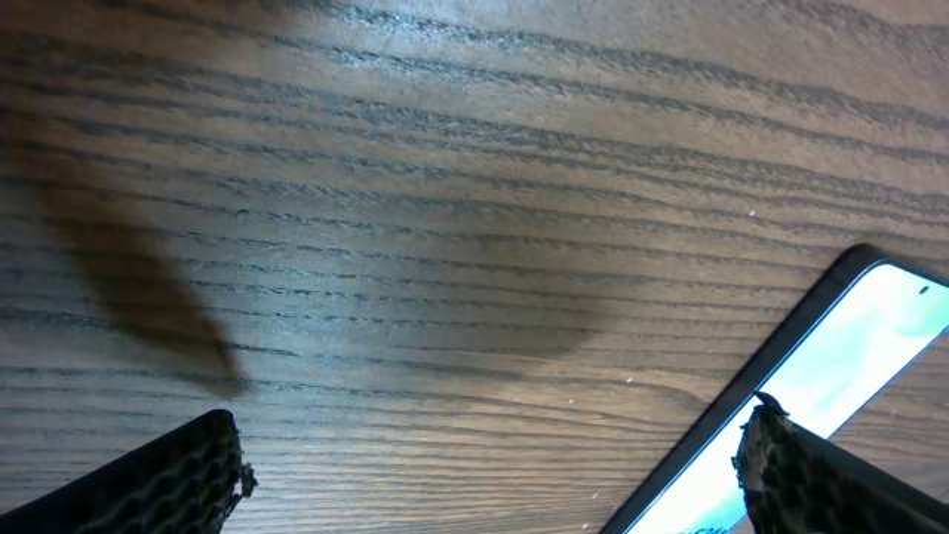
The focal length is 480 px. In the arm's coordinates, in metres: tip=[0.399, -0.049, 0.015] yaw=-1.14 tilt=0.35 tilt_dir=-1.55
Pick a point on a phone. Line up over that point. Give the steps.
Phone: pixel (868, 319)
Going straight down, the gripper lands at: (439, 354)
Error right in the image ≈ 0.140 m
Error up in the image ≈ -0.018 m (as if seen from straight overhead; perspective puts the point's pixel above the landing spot)
Image right, in the arm's axes = (cos(yaw), sin(yaw)) = (cos(-1.14), sin(-1.14)) = (0.418, -0.909)
Image up, in the arm's axes = (-sin(yaw), cos(yaw)) = (0.909, 0.418)
Move = error right · image right + error up · image up = 0.140 · (0.418, -0.909) + (-0.018) · (0.909, 0.418) = (0.042, -0.135) m
New position = tip + move = (0.399, -0.049) + (0.042, -0.135) = (0.441, -0.184) m
Length of the move = √(0.042² + (-0.135)²) = 0.141 m
Lined up to begin with (within 0.02 m)? 0.141 ≥ 0.02, so no
